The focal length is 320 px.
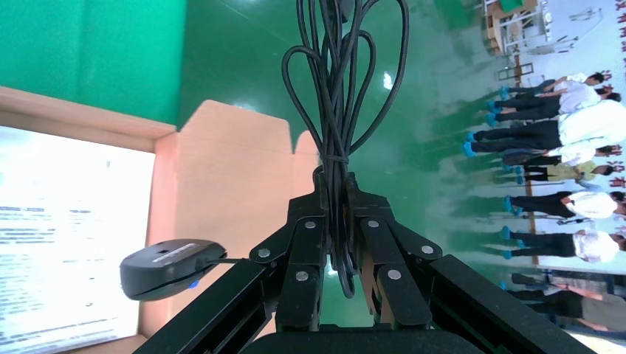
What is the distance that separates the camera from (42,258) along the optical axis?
301 millimetres

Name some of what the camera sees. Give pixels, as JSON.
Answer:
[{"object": "coiled cord", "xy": [341, 81]}]

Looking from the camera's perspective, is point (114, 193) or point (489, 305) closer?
point (489, 305)

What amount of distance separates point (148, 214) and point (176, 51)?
0.218 meters

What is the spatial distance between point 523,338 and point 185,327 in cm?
7.6

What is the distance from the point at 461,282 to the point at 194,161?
33.0cm

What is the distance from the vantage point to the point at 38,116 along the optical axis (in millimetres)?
303

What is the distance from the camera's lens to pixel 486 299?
0.081 metres

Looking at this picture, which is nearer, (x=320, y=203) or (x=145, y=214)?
(x=320, y=203)

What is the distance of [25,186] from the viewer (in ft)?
0.973

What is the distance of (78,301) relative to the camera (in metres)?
0.318

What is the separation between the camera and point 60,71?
331 mm

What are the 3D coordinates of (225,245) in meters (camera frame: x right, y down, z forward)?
(-0.107, 0.078, 0.384)

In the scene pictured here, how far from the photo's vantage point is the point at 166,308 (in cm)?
33.3

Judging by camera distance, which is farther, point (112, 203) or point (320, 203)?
point (112, 203)

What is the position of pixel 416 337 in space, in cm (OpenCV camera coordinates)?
(2.1, 3.2, 6.6)

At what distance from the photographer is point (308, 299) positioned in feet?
0.267

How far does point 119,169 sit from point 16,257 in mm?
119
